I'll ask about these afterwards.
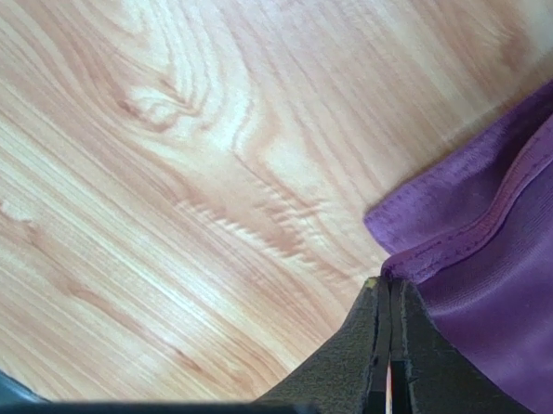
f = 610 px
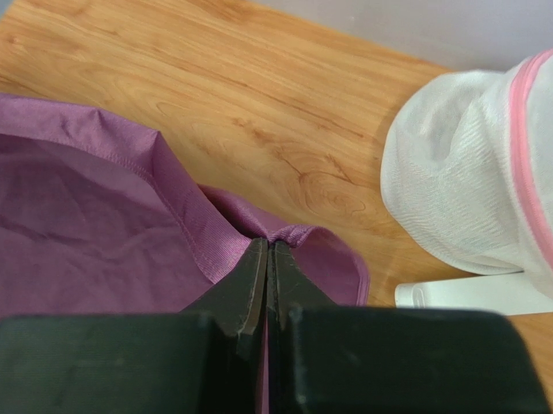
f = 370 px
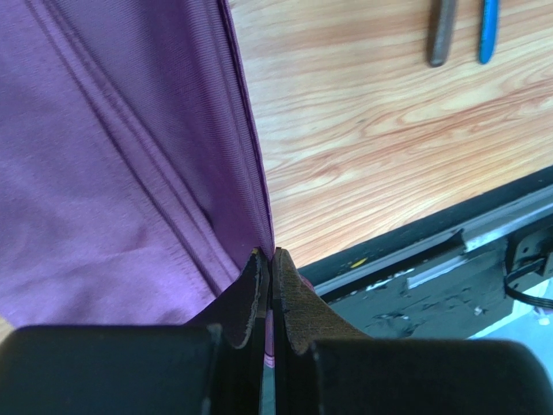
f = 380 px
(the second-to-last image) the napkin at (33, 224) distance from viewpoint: 34 cm.
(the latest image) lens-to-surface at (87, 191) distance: 16 cm.
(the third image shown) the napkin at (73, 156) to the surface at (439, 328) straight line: 31 cm.
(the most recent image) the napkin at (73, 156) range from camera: 15 cm.
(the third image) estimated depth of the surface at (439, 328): 32 cm.
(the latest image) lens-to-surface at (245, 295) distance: 10 cm.
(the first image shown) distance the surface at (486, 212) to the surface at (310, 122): 6 cm.
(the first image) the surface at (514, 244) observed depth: 17 cm.
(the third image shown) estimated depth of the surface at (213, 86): 15 cm.
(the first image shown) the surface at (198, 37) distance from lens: 17 cm.
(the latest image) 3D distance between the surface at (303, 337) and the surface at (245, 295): 3 cm.
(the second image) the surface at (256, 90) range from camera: 36 cm.
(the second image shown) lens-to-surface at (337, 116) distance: 34 cm.
